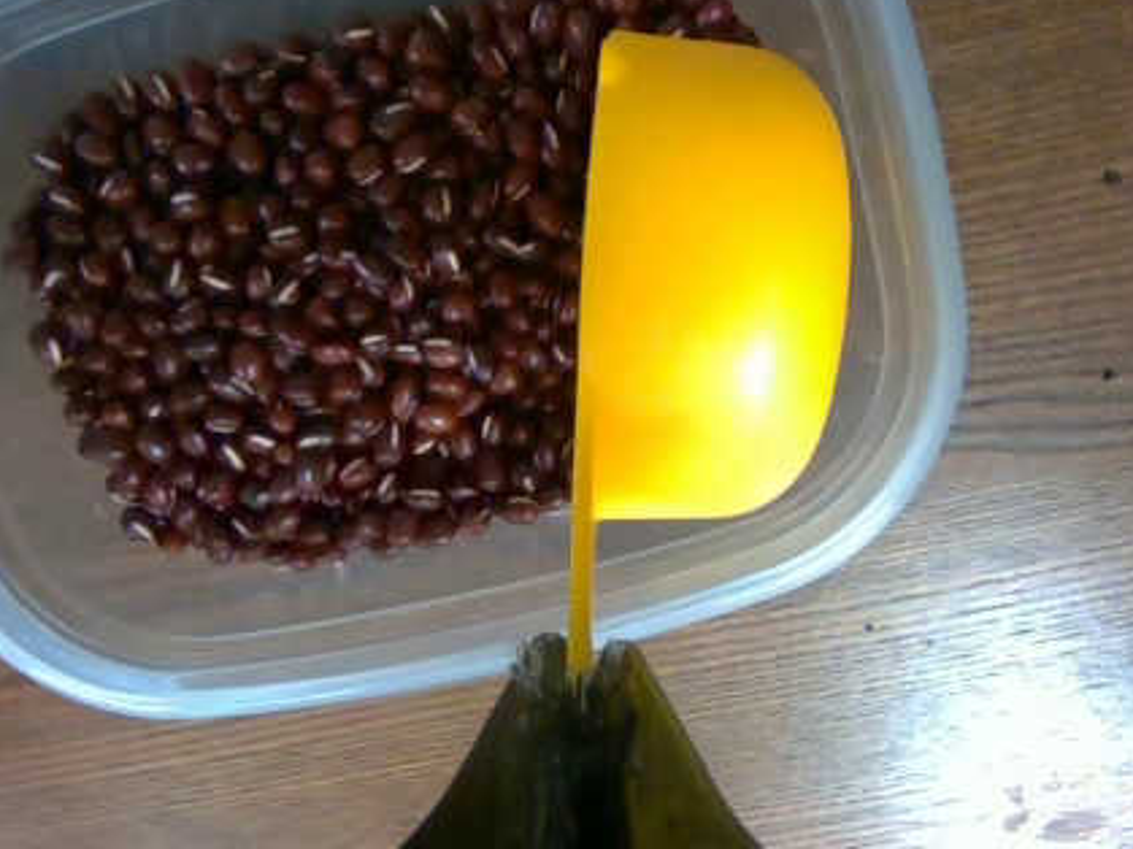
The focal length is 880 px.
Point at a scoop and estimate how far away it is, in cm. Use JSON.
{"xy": [715, 277], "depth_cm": 10.3}
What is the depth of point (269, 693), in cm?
13.3
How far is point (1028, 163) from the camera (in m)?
0.19
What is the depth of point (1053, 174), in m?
0.19
